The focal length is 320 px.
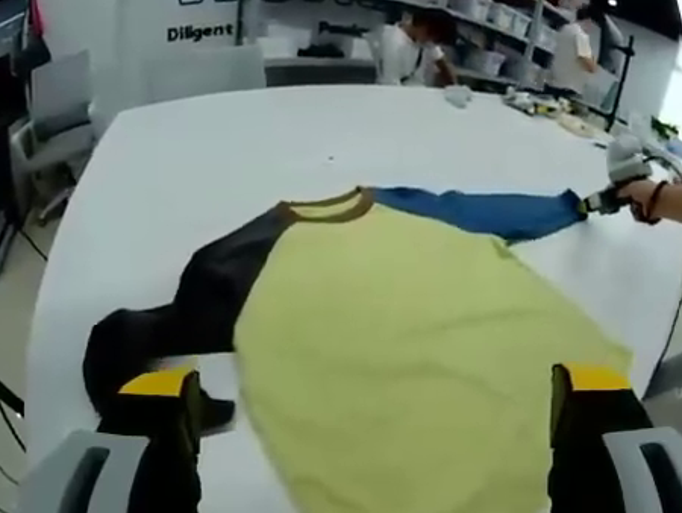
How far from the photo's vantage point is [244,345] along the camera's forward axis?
0.859ft

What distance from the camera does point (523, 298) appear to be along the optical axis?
1.064 feet

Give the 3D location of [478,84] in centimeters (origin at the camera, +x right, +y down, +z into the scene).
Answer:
(158.0, -199.8, 311.9)

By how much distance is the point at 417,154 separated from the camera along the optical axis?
23.84 inches

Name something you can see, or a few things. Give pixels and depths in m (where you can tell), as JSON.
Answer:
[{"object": "chair", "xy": [61, 107]}, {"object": "blue sleeve", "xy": [485, 213], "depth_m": 0.447}, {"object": "white table", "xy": [226, 167], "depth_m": 0.500}]

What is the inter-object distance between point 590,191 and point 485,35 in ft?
11.766

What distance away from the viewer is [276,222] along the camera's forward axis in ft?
1.274

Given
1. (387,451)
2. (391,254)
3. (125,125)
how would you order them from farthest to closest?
1. (125,125)
2. (391,254)
3. (387,451)

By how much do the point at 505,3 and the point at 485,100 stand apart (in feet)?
9.675

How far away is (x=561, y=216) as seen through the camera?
0.473 metres

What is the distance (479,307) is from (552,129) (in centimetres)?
113.5

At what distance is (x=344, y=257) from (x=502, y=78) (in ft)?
11.765

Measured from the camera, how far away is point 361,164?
544 mm

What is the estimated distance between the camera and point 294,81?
89.97 inches

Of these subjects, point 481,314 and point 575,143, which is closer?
point 481,314

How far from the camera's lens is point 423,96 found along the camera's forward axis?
3.483 ft

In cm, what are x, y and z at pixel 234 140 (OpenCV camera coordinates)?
(-21.8, -22.6, 58.8)

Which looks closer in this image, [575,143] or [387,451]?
[387,451]
